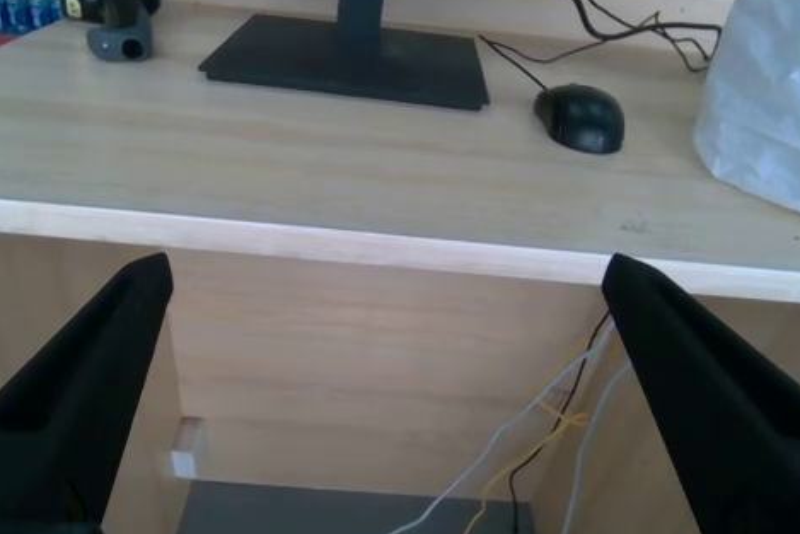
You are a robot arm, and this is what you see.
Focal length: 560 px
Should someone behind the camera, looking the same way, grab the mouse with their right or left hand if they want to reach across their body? left
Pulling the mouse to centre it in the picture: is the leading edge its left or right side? left
